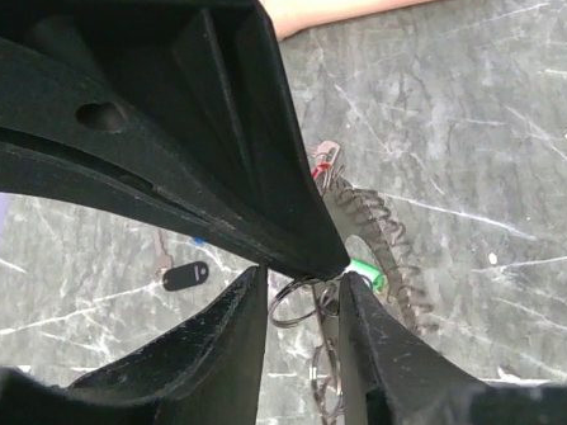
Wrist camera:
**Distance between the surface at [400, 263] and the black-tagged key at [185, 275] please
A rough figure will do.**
0.21 m

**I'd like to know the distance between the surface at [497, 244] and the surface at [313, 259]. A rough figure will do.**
0.28 m

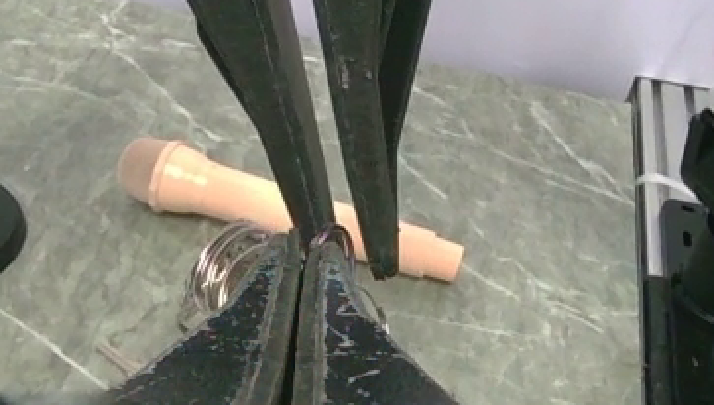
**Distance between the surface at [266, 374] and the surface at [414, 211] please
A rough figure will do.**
0.53 m

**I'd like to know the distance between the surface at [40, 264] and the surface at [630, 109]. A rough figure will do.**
0.50 m

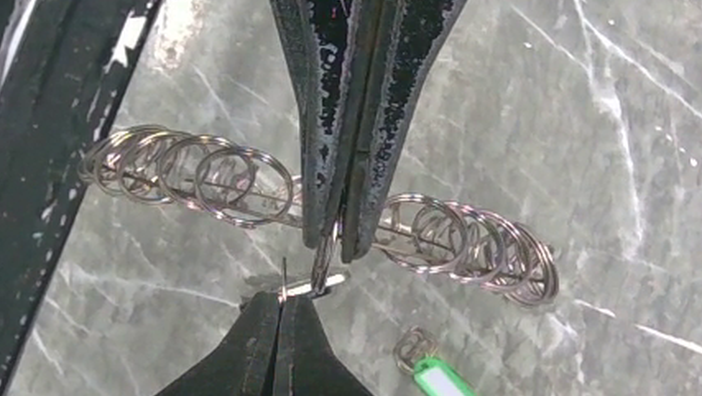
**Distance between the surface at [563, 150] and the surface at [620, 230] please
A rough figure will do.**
0.06 m

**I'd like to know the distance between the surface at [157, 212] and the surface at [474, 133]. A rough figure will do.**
0.19 m

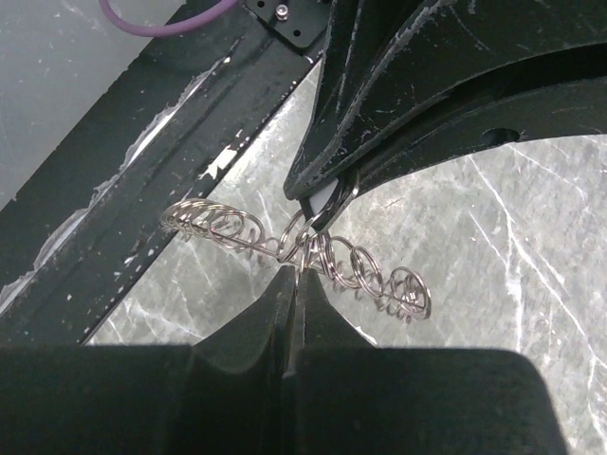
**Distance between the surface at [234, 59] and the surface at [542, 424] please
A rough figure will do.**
0.37 m

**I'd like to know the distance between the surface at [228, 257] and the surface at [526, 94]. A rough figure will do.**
0.29 m

